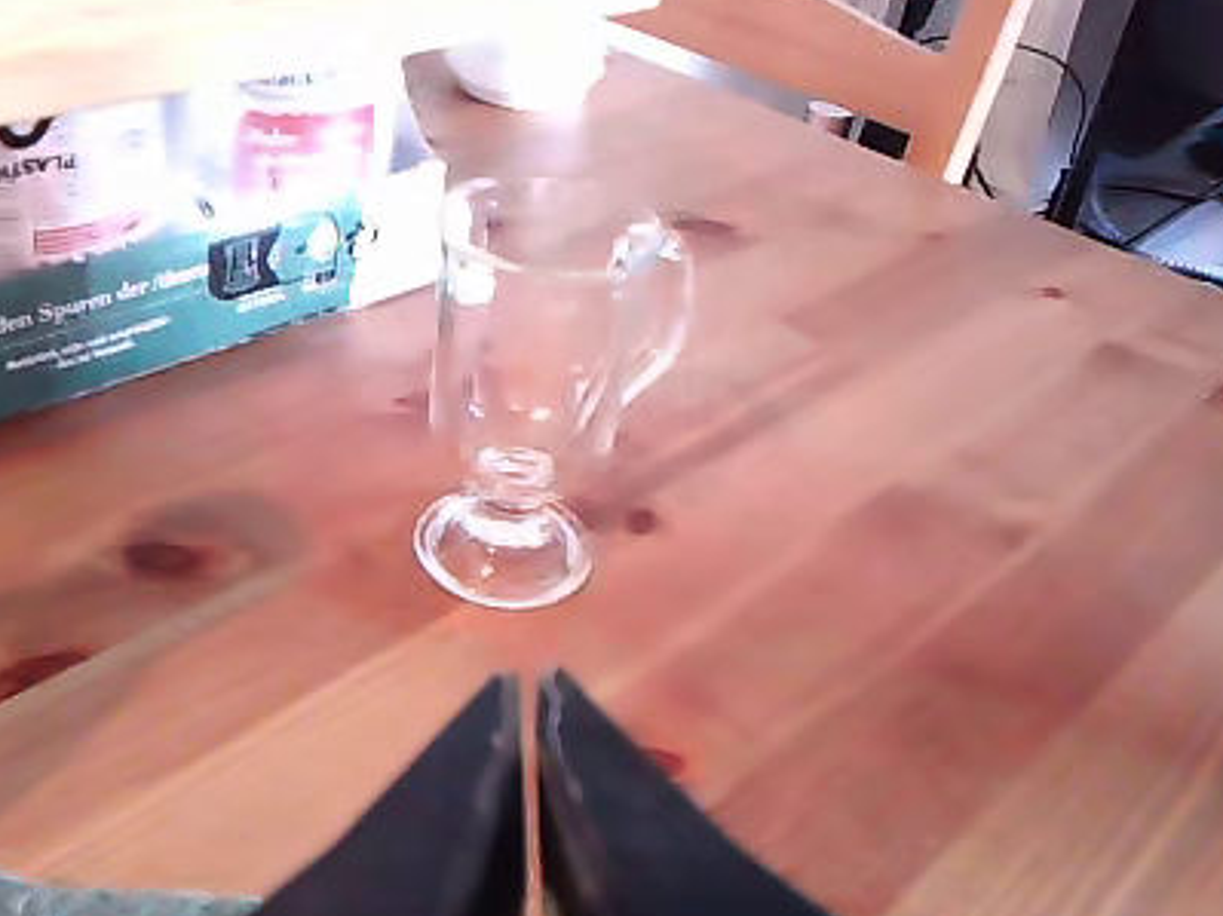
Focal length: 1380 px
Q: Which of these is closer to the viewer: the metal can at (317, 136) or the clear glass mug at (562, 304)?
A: That's the clear glass mug.
